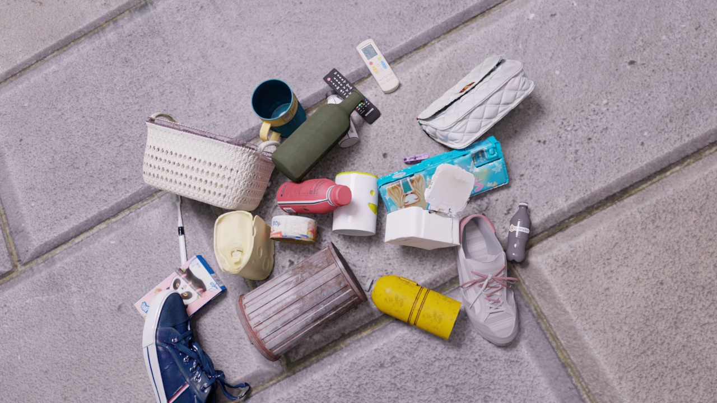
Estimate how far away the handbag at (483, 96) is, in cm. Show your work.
Edges: (432, 139), (522, 65)
Real size ≈ 21.3 cm
Size in pixels = √((522 − 432)² + (139 − 65)²) = 117 px
Focal length ≈ 510 px
Distance from the camera = focal length × real size ÷ size in pixels = 510 × 21.3 ÷ 117 = 92.8 cm
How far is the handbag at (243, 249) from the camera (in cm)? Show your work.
Edges: (243, 210), (244, 277)
Real size ≈ 12.4 cm
Size in pixels = √((244 − 243)² + (277 − 210)²) = 67 px
Distance from the camera = focal length × real size ÷ size in pixels = 510 × 12.4 ÷ 67 = 94.4 cm
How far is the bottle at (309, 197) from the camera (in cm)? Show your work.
Edges: (276, 196), (351, 196)
Real size ≈ 13.6 cm
Size in pixels = 351 − 276 = 75 px
Distance from the camera = focal length × real size ÷ size in pixels = 510 × 13.6 ÷ 75 = 92.5 cm
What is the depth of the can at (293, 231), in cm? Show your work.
Edges: (270, 227), (316, 232)
Real size ≈ 8.6 cm
Size in pixels = √((316 − 270)² + (232 − 227)²) = 46 px
Distance from the camera = focal length × real size ÷ size in pixels = 510 × 8.6 ÷ 46 = 95.3 cm
